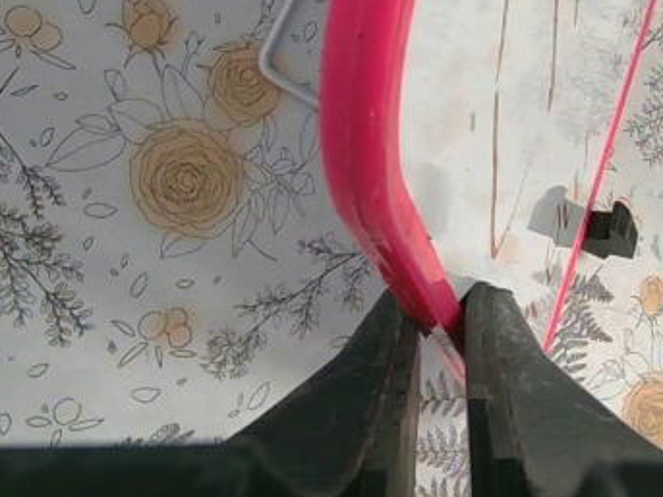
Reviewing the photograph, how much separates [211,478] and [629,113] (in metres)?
0.380

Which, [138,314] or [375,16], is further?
[138,314]

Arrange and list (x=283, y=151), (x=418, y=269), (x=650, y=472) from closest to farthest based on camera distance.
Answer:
(x=650, y=472), (x=418, y=269), (x=283, y=151)

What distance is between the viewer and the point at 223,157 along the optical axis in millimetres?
303

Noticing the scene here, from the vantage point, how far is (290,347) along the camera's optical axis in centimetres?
31.1

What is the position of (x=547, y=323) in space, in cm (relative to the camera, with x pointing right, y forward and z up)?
(9.1, 34.0, -3.2)

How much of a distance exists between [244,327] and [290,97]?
86 mm

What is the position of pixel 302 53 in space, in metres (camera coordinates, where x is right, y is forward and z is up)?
(-0.010, 0.316, 0.074)

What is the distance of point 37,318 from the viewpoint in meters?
0.280

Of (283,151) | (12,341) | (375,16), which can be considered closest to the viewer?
(375,16)

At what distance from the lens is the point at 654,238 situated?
380 mm

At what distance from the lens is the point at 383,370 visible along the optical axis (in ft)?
0.326

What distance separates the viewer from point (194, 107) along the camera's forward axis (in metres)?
0.300

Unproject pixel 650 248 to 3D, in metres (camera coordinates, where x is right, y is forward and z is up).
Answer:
(0.152, 0.380, 0.000)

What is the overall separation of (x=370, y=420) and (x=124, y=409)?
21.9cm

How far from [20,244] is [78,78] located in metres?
0.057

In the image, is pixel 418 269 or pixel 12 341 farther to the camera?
pixel 12 341

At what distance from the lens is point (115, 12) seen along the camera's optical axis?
29.2cm

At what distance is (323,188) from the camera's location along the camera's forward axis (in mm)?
317

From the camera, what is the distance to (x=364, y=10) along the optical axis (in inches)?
3.16

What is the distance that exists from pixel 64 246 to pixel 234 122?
2.78 inches

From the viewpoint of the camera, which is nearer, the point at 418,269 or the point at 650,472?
the point at 650,472

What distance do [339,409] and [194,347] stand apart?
215mm
